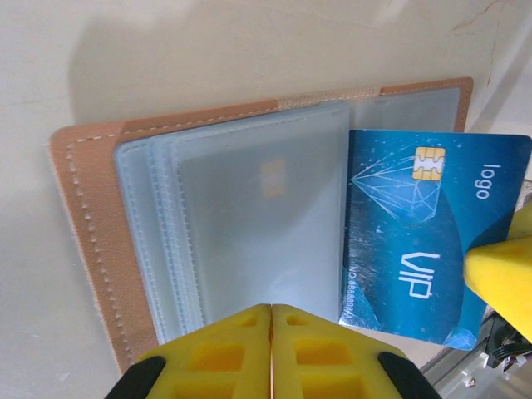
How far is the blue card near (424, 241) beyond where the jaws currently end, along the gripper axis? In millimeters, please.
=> 22 mm
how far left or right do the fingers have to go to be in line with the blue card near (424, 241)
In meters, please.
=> right by 0.051 m
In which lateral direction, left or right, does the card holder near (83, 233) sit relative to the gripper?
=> left
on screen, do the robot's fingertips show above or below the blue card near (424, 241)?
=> below
